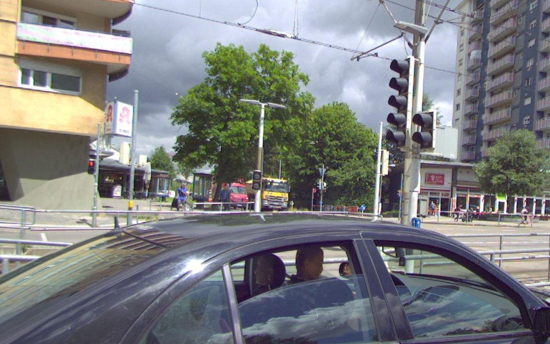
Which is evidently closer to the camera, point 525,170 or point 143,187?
point 525,170

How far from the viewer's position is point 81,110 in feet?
80.1

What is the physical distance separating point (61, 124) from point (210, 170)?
9.94m

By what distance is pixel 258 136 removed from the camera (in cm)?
2897

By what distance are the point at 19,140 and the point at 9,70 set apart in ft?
10.3

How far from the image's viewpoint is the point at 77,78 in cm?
2454

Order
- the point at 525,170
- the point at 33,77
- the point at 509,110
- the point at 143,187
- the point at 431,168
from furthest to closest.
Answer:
the point at 509,110 > the point at 431,168 > the point at 143,187 > the point at 525,170 > the point at 33,77

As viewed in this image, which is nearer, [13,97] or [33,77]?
[13,97]

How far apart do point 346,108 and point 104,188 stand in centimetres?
3158

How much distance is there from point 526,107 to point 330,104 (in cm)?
2955

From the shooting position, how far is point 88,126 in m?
24.5

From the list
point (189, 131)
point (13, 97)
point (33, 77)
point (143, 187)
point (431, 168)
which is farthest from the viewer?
point (431, 168)

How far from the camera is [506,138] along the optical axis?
161 feet

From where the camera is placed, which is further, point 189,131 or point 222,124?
point 189,131

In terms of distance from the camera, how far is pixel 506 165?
46.0 metres

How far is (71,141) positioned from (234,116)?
9.08 metres

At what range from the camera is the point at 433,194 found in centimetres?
5723

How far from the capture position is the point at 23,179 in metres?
24.6

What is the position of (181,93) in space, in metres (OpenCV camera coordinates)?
(-5.52, -4.50, 30.33)

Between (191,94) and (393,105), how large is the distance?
76.8 ft

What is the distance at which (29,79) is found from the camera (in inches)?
940

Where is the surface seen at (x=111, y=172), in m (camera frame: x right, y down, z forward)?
(-17.93, 0.18, 56.31)

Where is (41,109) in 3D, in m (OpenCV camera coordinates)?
(-10.64, -2.71, 23.82)
